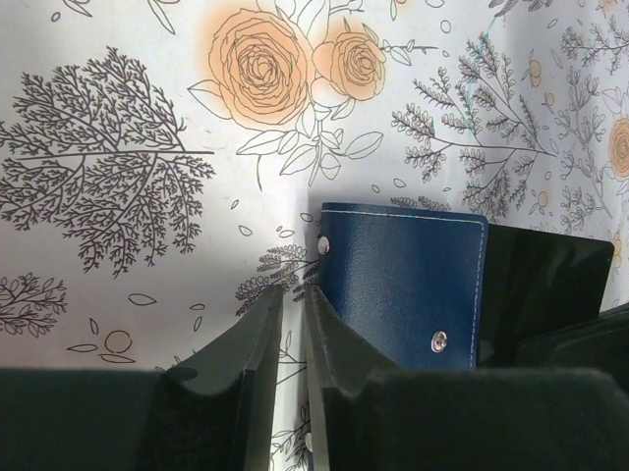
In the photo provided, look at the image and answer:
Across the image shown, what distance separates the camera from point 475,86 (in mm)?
202

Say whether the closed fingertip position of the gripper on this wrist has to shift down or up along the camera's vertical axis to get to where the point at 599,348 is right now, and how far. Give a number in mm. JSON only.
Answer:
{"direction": "down", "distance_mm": 24}

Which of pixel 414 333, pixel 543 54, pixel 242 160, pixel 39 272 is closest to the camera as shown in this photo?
pixel 39 272

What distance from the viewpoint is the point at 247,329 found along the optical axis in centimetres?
9.9

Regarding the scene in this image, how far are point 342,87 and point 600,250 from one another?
0.12 m

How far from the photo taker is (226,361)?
0.08 meters

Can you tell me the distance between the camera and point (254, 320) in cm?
10.6

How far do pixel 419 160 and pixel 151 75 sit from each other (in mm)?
113

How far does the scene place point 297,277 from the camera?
0.16 metres

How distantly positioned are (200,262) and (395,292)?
72 mm

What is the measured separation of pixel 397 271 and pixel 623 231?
223mm

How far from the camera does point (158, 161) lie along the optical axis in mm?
128

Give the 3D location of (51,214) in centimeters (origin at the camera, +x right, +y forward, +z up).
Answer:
(-7.3, 11.3, 0.6)

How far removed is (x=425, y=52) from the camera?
184 mm

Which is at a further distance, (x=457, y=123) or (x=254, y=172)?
(x=457, y=123)

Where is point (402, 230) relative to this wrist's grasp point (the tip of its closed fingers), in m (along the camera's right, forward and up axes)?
(0.040, 0.008, 0.022)

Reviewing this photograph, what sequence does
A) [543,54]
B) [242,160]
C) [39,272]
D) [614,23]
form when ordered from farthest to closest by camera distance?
1. [614,23]
2. [543,54]
3. [242,160]
4. [39,272]

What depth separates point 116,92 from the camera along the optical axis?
0.395 feet

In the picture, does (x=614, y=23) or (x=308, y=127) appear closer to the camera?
(x=308, y=127)

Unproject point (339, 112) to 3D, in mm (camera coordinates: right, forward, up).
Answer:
(9, 162, 47)

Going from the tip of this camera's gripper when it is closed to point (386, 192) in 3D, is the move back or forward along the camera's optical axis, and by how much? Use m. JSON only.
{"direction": "forward", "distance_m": 0.028}

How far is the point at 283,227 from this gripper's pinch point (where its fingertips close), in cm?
2.4

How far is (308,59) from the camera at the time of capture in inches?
6.05

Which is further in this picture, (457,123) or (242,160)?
(457,123)

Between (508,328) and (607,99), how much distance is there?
7.21 inches

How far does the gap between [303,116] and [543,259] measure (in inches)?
4.47

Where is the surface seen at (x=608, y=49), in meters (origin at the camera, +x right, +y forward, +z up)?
(0.182, 0.267, 0.116)
